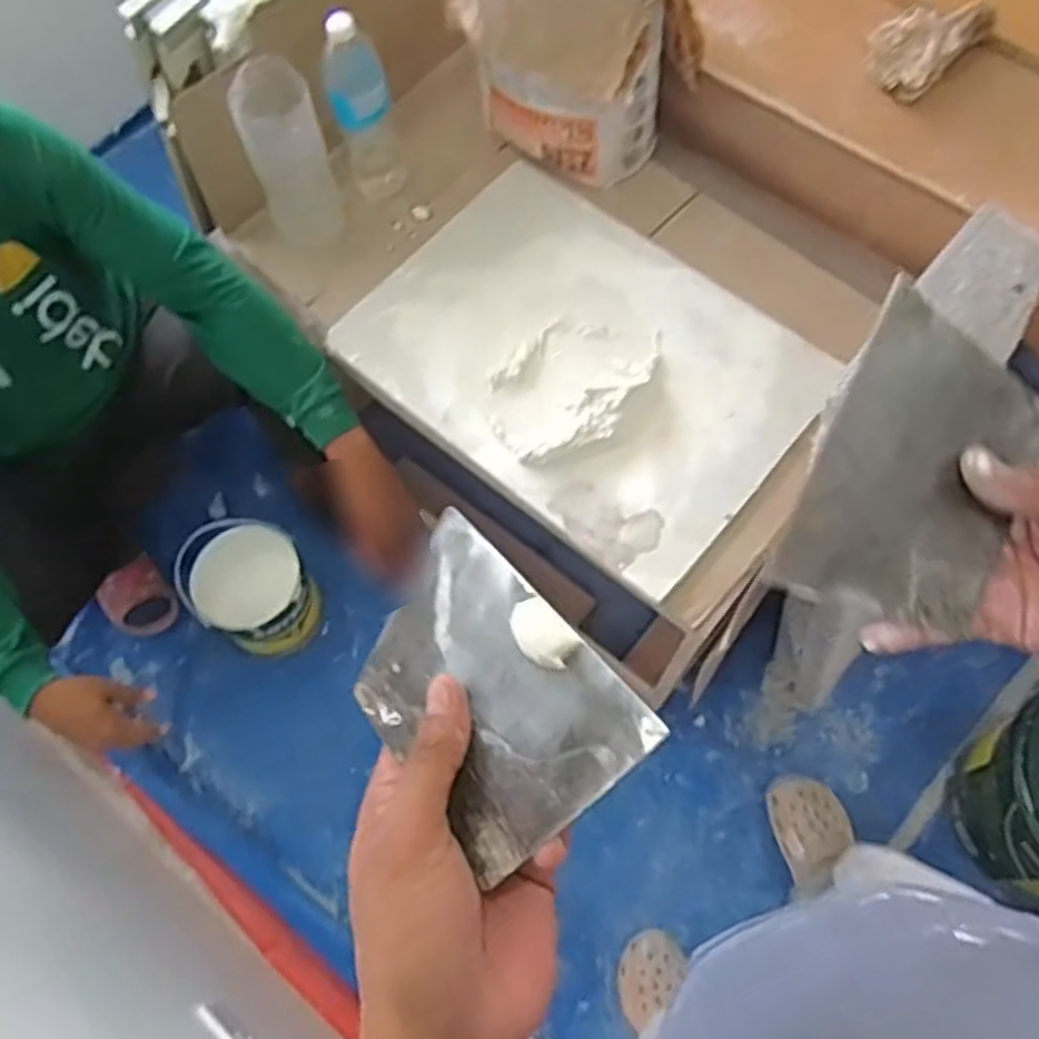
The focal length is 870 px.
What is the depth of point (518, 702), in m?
0.340
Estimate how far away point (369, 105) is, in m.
1.101
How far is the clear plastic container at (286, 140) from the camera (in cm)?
111.3
